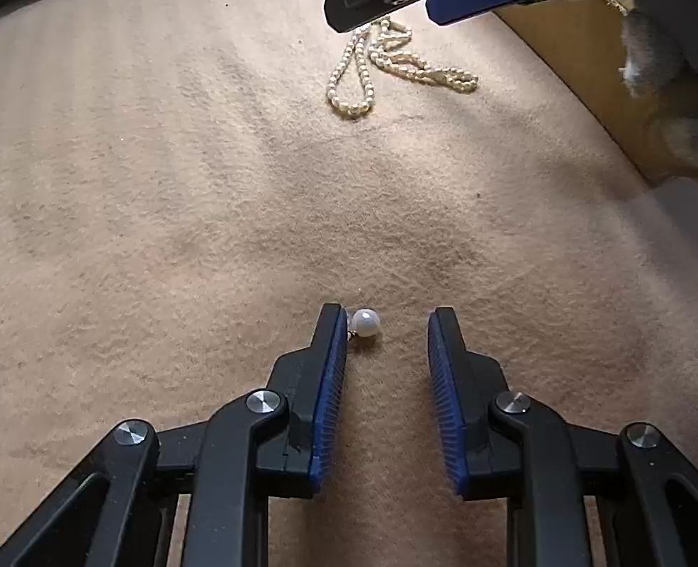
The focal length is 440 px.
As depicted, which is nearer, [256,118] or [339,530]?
[339,530]

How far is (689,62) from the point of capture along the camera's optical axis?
71 millimetres

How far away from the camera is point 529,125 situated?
0.184 metres

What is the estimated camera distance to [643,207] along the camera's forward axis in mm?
174

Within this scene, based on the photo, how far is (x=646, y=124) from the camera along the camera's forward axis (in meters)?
0.163

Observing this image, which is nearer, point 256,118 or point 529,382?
point 529,382

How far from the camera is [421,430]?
0.425ft

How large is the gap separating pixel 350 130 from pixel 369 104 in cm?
1.7

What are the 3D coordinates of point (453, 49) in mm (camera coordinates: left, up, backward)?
(-54, 122, -201)

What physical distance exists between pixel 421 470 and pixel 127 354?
9.7 centimetres

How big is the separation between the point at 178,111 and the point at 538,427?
0.566 feet

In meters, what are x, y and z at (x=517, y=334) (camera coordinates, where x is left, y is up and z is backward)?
(-0.058, -0.019, -0.144)

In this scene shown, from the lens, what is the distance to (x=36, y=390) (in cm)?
11.7

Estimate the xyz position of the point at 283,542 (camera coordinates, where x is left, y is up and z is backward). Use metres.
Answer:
(0.020, -0.078, -0.113)

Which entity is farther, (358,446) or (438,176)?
(438,176)

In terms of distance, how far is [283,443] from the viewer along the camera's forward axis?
74 mm

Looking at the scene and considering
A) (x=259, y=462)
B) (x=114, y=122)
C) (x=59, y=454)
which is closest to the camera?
(x=259, y=462)

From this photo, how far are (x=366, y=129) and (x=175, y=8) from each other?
0.139 meters

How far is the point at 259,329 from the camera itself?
0.137 metres

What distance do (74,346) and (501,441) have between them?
0.129m

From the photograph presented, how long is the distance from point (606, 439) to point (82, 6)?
0.312 m

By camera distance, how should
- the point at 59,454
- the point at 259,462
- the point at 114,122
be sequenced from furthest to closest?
the point at 114,122, the point at 59,454, the point at 259,462

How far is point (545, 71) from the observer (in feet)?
0.668
